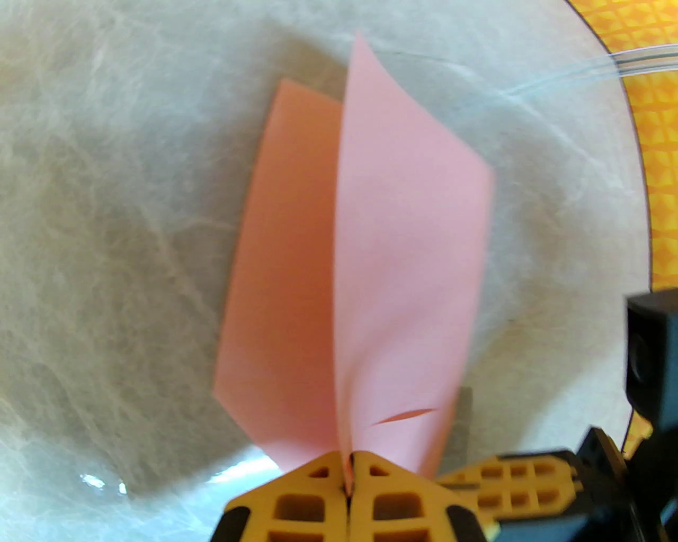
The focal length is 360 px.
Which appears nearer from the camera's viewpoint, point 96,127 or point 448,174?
point 96,127

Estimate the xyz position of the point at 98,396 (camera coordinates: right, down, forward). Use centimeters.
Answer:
(-6.6, 3.1, 7.7)

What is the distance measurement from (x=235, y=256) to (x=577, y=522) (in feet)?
0.479

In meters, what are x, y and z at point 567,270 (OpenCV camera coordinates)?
(0.146, -0.009, 0.191)

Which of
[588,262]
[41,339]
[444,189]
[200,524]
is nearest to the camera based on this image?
[41,339]

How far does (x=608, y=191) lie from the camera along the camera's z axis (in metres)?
0.240

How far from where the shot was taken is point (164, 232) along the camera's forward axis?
0.085 metres

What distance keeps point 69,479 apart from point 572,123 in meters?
0.342

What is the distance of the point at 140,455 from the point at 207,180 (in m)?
0.083

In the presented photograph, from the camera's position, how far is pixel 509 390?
0.539ft

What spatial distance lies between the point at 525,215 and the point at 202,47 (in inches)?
6.43

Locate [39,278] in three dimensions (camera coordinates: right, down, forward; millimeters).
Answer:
(-79, -2, 68)

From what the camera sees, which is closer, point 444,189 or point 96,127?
point 96,127

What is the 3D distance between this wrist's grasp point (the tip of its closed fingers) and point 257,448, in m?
0.023

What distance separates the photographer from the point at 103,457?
7.7cm

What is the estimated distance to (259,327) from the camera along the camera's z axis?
0.099 m

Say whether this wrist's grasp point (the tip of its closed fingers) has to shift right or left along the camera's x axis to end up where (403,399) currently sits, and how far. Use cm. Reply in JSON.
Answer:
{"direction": "right", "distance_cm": 2.9}

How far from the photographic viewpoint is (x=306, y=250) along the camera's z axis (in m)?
0.105

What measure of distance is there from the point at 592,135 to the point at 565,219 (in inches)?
4.81

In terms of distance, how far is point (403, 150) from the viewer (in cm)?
12.0

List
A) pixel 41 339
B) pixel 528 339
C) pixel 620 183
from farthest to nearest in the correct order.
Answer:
pixel 620 183 → pixel 528 339 → pixel 41 339

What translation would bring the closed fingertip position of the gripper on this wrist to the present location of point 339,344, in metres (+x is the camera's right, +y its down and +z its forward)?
(0.006, -0.027, 0.019)

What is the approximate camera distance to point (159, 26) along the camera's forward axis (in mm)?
75

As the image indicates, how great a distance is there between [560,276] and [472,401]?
0.101 meters

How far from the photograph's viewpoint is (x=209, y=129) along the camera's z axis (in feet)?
0.290

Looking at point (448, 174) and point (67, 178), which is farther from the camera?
point (448, 174)

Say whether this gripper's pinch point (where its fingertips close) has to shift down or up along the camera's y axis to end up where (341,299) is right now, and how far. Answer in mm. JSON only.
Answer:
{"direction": "up", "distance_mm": 41}
